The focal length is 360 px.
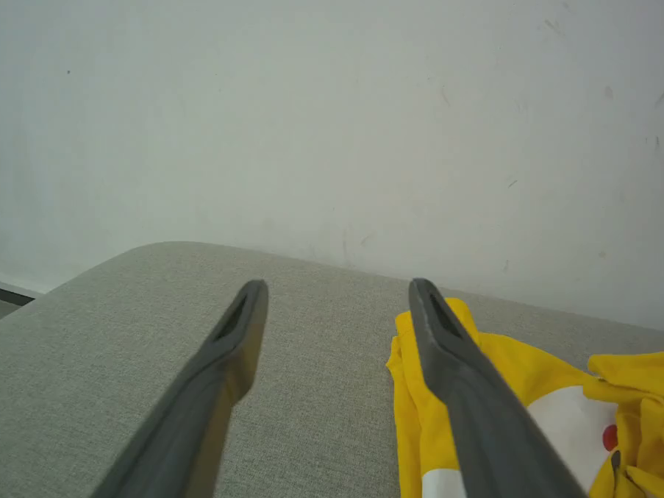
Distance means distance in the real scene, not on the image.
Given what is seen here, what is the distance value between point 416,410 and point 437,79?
1.382 feet

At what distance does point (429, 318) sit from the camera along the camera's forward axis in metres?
0.09

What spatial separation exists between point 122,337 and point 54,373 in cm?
5.5

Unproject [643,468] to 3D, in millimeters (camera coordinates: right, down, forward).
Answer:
(168, 120, 186)

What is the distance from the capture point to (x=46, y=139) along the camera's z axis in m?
0.72

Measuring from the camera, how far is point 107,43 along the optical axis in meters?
0.60

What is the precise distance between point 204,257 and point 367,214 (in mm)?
256

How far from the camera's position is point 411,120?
51.6 centimetres

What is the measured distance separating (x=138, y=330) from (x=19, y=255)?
0.79 metres

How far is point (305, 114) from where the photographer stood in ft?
1.83

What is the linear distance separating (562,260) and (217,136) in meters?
0.58

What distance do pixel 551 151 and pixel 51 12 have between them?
82.7 centimetres

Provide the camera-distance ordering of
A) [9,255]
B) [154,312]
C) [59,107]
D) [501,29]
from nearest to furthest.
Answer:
[154,312] < [501,29] < [59,107] < [9,255]

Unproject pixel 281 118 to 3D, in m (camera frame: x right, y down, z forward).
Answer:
(-0.079, -0.203, 0.571)

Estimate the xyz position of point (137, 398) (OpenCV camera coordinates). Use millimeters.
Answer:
(-142, 109, 274)

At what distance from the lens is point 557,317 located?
41.6 cm

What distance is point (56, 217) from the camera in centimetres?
79.9

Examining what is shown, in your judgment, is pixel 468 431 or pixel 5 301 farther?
pixel 5 301

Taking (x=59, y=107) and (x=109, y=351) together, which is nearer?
(x=109, y=351)

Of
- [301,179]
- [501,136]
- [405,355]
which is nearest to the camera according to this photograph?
[405,355]

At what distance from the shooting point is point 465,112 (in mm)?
492

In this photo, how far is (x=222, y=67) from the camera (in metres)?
0.56

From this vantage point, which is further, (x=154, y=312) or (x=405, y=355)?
(x=154, y=312)
